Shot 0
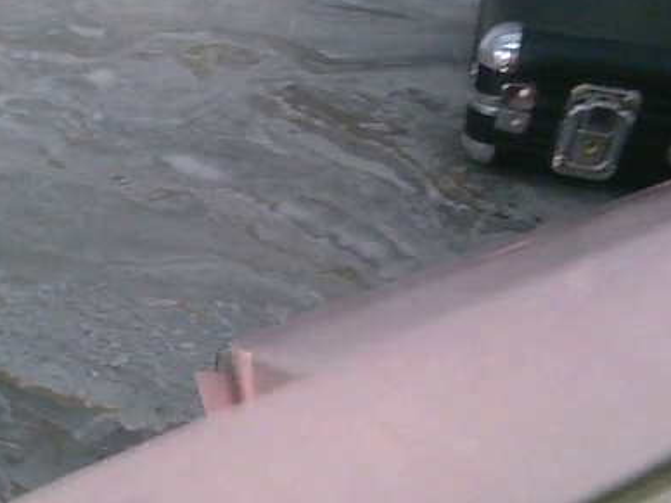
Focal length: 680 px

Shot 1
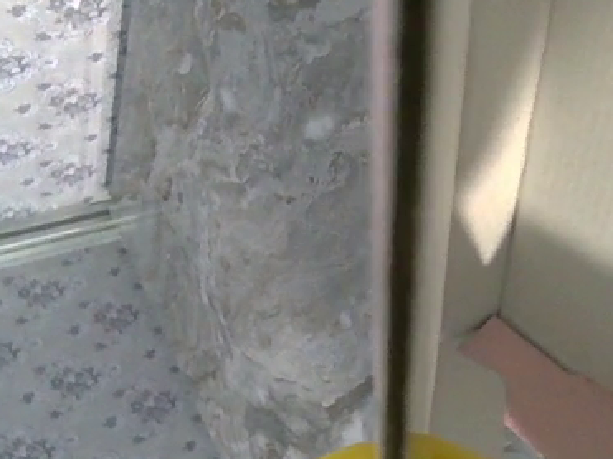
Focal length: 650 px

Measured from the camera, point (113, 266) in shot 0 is 25.6 cm away.
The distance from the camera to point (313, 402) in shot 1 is 45.3 cm.
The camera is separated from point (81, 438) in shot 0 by 19.7 cm.
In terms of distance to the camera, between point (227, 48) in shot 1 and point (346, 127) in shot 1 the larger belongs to point (227, 48) in shot 1.
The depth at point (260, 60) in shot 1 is 39.4 cm.
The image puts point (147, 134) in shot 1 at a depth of 60.5 cm.
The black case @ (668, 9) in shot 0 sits 31.5 cm from the camera.
